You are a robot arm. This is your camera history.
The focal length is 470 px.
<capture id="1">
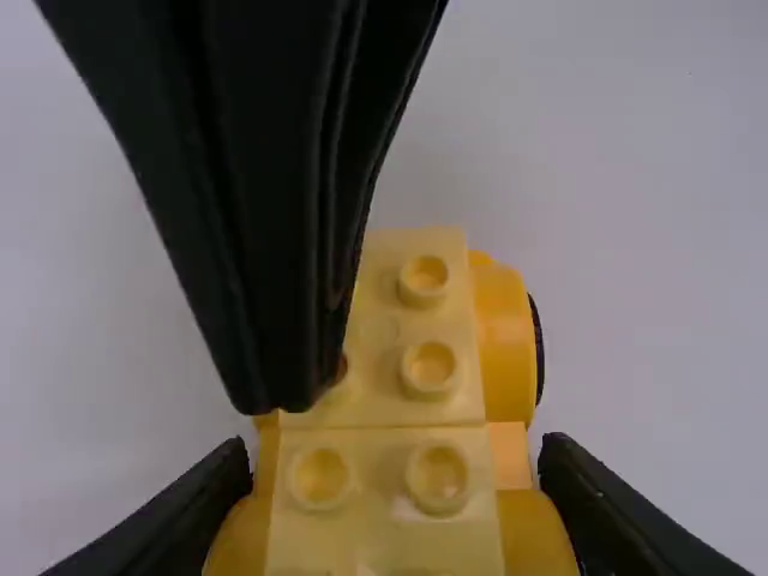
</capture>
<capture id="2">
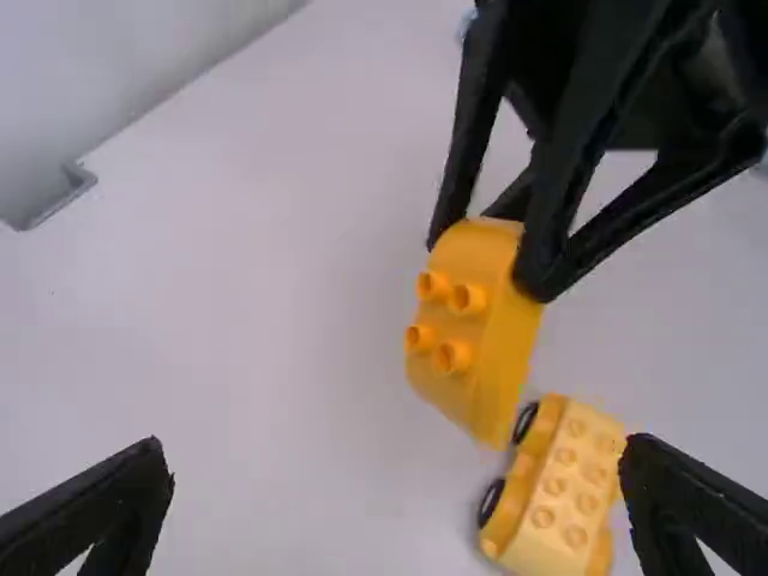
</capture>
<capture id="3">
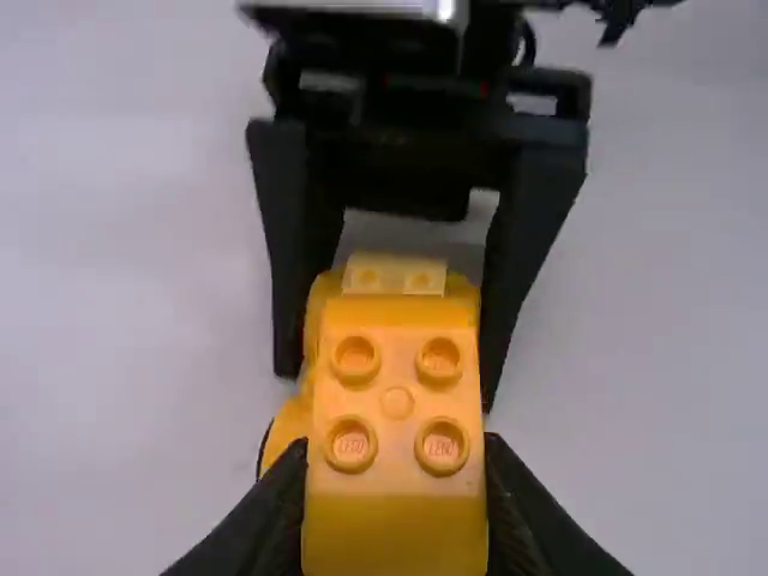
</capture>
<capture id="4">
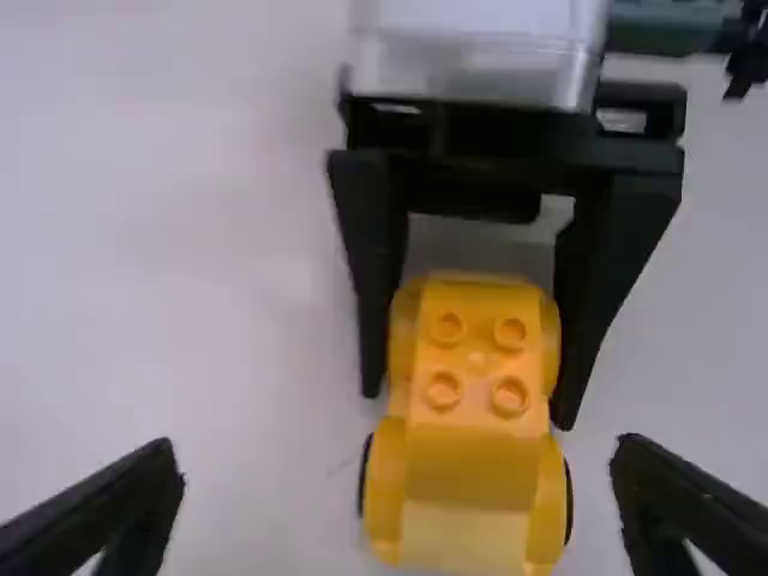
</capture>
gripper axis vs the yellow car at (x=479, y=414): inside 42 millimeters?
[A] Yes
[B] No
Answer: A
